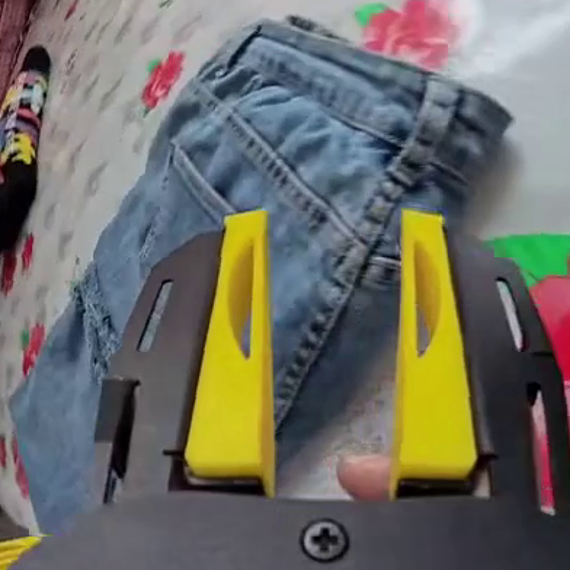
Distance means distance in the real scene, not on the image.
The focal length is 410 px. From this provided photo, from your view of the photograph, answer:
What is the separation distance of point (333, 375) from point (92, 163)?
1.781 feet

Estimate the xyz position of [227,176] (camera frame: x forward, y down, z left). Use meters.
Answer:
(0.283, -0.076, 0.042)

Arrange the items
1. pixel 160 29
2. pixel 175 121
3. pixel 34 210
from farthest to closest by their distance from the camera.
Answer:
pixel 34 210
pixel 160 29
pixel 175 121

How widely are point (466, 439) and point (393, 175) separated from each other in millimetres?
161

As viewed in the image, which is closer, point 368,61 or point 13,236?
point 368,61

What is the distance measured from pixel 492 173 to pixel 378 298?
10.2 cm

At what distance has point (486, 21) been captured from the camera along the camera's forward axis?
0.725 ft

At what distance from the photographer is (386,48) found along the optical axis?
0.271 m

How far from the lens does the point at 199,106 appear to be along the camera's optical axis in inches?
13.10

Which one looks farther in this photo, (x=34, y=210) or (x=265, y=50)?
(x=34, y=210)

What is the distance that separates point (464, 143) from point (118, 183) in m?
0.455

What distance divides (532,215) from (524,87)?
0.271 feet

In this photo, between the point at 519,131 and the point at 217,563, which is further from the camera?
the point at 519,131

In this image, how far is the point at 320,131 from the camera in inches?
9.09

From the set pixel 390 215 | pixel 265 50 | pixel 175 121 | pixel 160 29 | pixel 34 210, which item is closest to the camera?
pixel 390 215

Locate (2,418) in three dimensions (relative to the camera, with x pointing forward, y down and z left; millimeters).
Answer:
(821, 330, 663)

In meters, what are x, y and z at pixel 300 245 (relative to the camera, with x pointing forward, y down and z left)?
(0.232, -0.023, -0.009)

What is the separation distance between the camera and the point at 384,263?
0.206m

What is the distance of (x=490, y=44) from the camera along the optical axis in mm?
219

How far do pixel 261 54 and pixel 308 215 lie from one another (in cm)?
15.2

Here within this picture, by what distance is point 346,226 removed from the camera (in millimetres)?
212

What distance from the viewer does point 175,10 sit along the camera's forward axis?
0.504 m

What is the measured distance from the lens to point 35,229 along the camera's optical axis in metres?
0.754
